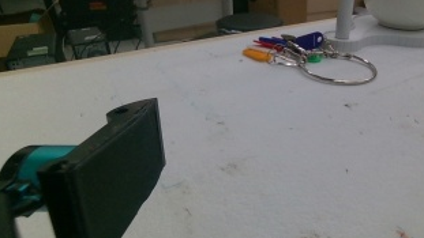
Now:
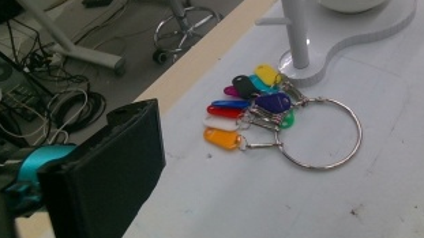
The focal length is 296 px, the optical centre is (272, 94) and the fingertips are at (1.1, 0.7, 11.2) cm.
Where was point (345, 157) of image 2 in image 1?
[355, 81]
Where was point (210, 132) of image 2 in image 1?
[248, 51]
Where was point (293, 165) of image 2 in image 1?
[308, 76]
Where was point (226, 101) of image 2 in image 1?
[270, 40]
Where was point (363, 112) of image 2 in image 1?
[384, 68]
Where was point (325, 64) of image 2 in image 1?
[361, 40]
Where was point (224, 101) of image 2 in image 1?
[268, 37]
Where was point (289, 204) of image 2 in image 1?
[293, 90]
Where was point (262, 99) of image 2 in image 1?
[299, 39]
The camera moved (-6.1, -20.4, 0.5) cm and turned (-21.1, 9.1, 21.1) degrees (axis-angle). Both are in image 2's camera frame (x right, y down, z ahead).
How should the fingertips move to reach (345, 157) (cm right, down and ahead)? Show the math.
Same point in image 1: (355, 81)
Lens distortion: small
Corrected for the turn = (355, 81) rotated by (21.1, -9.1, -21.1) degrees = (281, -55)
Parallax in y = -55 − 157 = -212 px
Pixels from centre = -55 − 94 = -149 px
Depth = (focal length × move down − pixels from centre × move ahead) / parallax = (296 × (-20.4) − (-149) × 0.5) / (-212) = (-6038.4 − (-74.5)) / (-212) = -5963.9 / (-212) = 28.1 cm
Right of the camera = (x − centre x) × depth / focal length = (345 − 272) × 28.1 / 296 = 6.9 cm
Down from the camera = (y − centre y) × depth / focal length = (157 − 94) × 28.1 / 296 = 6.0 cm
From the fingertips = (right, down, depth) − fingertips = (6.9, 6.0, 28.1) − (1.1, 0.7, 11.2) = (5.8, 5.3, 16.9) cm
If I closed now, would that point be between the fingertips? no
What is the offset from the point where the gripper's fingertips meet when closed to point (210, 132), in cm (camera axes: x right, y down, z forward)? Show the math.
Same point in image 1: (248, 51)
Lens distortion: small
Corrected for the turn = (248, 51) rotated by (21.1, -9.1, -21.1) degrees = (155, -50)
Parallax in y = -50 − 132 = -182 px
Pixels from centre = -50 − 94 = -144 px
Depth = (focal length × move down − pixels from centre × move ahead) / parallax = (296 × (-20.4) − (-144) × 0.5) / (-182) = (-6038.4 − (-72)) / (-182) = -5966.4 / (-182) = 32.8 cm
Right of the camera = (x − centre x) × depth / focal length = (210 − 272) × 32.8 / 296 = -6.9 cm
Down from the camera = (y − centre y) × depth / focal length = (132 − 94) × 32.8 / 296 = 4.2 cm
From the fingertips = (right, down, depth) − fingertips = (-6.9, 4.2, 32.8) − (1.1, 0.7, 11.2) = (-8.0, 3.5, 21.6) cm
If I closed now, would that point be between the fingertips? no
